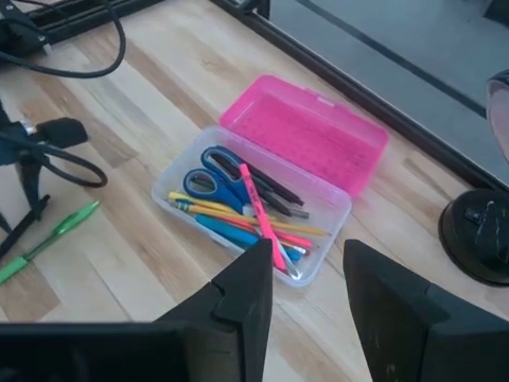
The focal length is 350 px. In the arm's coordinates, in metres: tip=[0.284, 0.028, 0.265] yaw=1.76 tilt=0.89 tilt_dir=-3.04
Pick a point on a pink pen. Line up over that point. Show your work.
Pink pen: at (256, 195)
Spot straight below the gripper: (259, 350)
Offset right in the image ≈ -0.010 m
Offset up in the image ≈ 0.170 m
Image right, in the arm's axes = (cos(yaw), sin(yaw)) = (cos(1.76), sin(1.76)) = (-0.188, 0.982)
Image up, in the arm's axes = (-sin(yaw), cos(yaw)) = (-0.982, -0.188)
Move = offset right × image right + offset up × image up = -0.010 × (-0.188, 0.982) + 0.170 × (-0.982, -0.188) = (-0.165, -0.042) m
Target = tip + move = (0.284, 0.028) + (-0.165, -0.042) = (0.119, -0.014) m
Length of the move = √((-0.165)² + (-0.042)²) = 0.170 m
Lined up before the move (within 0.02 m)? 0.170 ≥ 0.02, so no
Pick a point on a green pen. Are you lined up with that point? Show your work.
Green pen: at (79, 216)
Spot straight below the gripper: (259, 350)
Offset right in the image ≈ -0.221 m
Offset up in the image ≈ 0.144 m
Image right, in the arm's axes = (cos(yaw), sin(yaw)) = (cos(1.76), sin(1.76)) = (-0.188, 0.982)
Image up, in the arm's axes = (-sin(yaw), cos(yaw)) = (-0.982, -0.188)
Move = offset right × image right + offset up × image up = -0.221 × (-0.188, 0.982) + 0.144 × (-0.982, -0.188) = (-0.100, -0.244) m
Target = tip + move = (0.284, 0.028) + (-0.100, -0.244) = (0.184, -0.216) m
Length of the move = √((-0.100)² + (-0.244)²) = 0.264 m
Lined up (within 0.02 m)? 0.264 ≥ 0.02, so no
